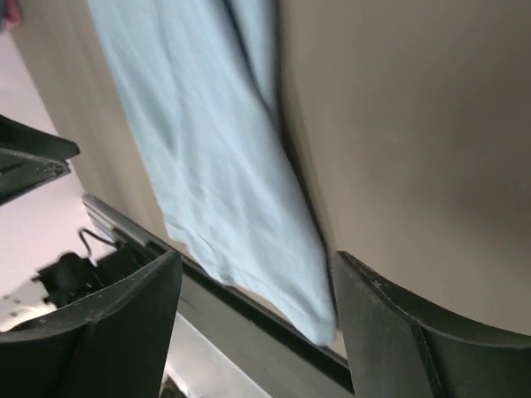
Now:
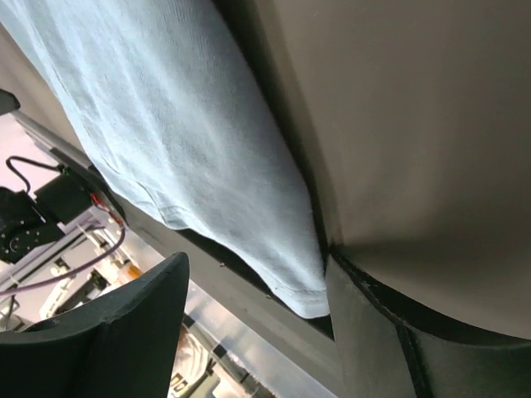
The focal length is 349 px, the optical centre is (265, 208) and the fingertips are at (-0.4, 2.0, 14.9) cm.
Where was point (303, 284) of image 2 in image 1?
[318, 315]
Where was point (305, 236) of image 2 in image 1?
[320, 277]
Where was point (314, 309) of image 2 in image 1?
[323, 337]
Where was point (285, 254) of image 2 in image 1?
[307, 291]
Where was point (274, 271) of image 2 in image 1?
[299, 305]
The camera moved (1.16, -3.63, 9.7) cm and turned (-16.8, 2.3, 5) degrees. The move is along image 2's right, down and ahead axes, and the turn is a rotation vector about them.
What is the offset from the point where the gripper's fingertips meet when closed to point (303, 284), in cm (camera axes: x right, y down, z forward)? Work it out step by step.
In image 1: (318, 315)
Lens distortion: small
Without the rotation = (318, 315) rotated by (16.8, -2.3, -5) degrees = (306, 205)
Parallax in y = 205 − 284 = -79 px
Pixels from centre = 205 − 208 = -3 px
Depth = (focal length × move down − pixels from centre × move ahead) / parallax = (349 × (-3.63) − (-3) × 9.7) / (-79) = (-1266.87 − (-29.1)) / (-79) = -1237.77 / (-79) = 15.7 cm
Right of the camera = (x − centre x) × depth / focal length = (303 − 265) × 15.7 / 349 = 1.7 cm
Down from the camera = (y − centre y) × depth / focal length = (284 − 208) × 15.7 / 349 = 3.4 cm
From the fingertips = (right, down, depth) − fingertips = (1.7, 3.4, 15.7) − (-0.4, 2.0, 14.9) = (2.1, 1.4, 0.8) cm
Between the fingers? maybe
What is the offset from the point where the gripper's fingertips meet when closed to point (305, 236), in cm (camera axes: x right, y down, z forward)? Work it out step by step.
In image 1: (320, 277)
Lens distortion: small
Without the rotation = (320, 277) rotated by (16.8, -2.3, -5) degrees = (306, 169)
Parallax in y = 169 − 236 = -67 px
Pixels from centre = 169 − 208 = -39 px
Depth = (focal length × move down − pixels from centre × move ahead) / parallax = (349 × (-3.63) − (-39) × 9.7) / (-67) = (-1266.87 − (-378.3)) / (-67) = -888.57 / (-67) = 13.3 cm
Right of the camera = (x − centre x) × depth / focal length = (305 − 265) × 13.3 / 349 = 1.5 cm
Down from the camera = (y − centre y) × depth / focal length = (236 − 208) × 13.3 / 349 = 1.1 cm
From the fingertips = (right, down, depth) − fingertips = (1.5, 1.1, 13.3) − (-0.4, 2.0, 14.9) = (1.9, -0.9, -1.6) cm
Between the fingers? no
